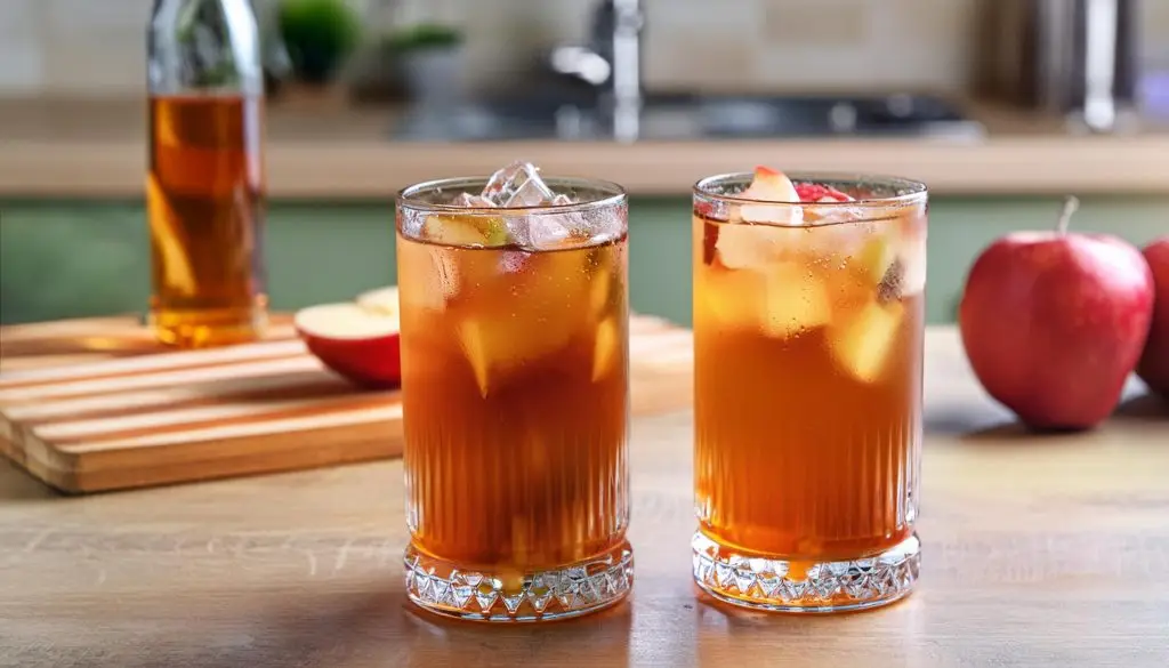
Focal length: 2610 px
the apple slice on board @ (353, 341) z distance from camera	104 centimetres
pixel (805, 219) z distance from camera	81 centimetres
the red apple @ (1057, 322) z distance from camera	101 centimetres
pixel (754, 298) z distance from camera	82 centimetres
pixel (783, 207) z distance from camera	81 centimetres
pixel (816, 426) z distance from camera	82 centimetres
